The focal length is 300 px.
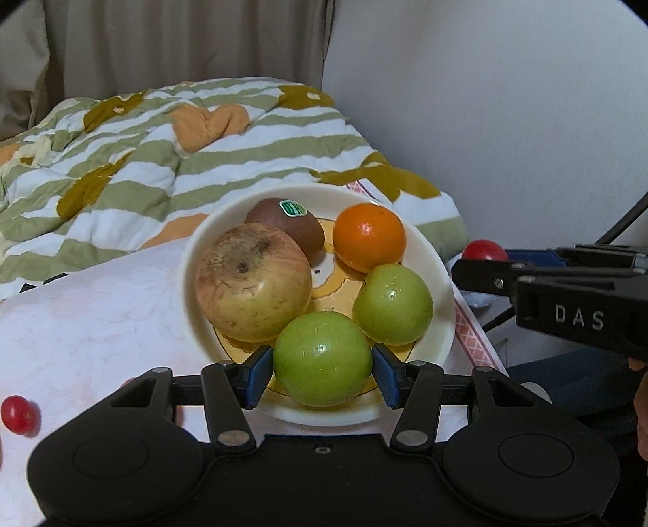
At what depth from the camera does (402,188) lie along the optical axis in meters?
0.47

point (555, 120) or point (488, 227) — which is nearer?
point (555, 120)

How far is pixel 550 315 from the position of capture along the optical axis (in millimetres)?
91

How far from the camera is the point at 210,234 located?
21.4 centimetres

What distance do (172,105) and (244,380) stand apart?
898 mm

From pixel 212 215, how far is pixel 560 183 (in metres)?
0.62

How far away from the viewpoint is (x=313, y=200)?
0.861 ft

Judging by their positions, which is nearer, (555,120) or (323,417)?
(323,417)

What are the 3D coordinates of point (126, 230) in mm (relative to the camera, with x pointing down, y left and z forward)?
(-89, 332, 428)

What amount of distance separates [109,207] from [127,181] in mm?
71

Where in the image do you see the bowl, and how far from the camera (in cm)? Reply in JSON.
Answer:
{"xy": [444, 324], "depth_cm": 20.4}

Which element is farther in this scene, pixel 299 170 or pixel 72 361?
pixel 299 170

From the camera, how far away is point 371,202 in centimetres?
25.9

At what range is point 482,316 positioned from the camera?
726mm

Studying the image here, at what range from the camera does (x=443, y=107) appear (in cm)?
63.9

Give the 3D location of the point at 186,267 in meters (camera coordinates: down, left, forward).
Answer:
(-0.010, 0.092, 0.189)

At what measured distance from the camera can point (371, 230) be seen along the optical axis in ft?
0.72

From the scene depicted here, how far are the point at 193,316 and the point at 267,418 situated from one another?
0.08 m
